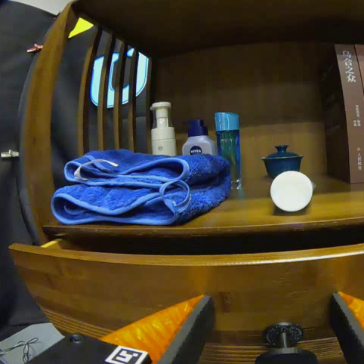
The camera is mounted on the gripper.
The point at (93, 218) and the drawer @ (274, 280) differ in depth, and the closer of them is the drawer @ (274, 280).
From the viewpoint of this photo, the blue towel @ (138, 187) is 23.2 cm away.
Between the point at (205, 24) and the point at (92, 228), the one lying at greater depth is the point at (205, 24).
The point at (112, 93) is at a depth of 43.4 cm.
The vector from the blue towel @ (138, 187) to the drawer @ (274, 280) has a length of 15.4 cm.
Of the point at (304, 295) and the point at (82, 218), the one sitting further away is the point at (82, 218).
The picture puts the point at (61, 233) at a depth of 25.8 cm.
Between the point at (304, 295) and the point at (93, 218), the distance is 20.6 cm.
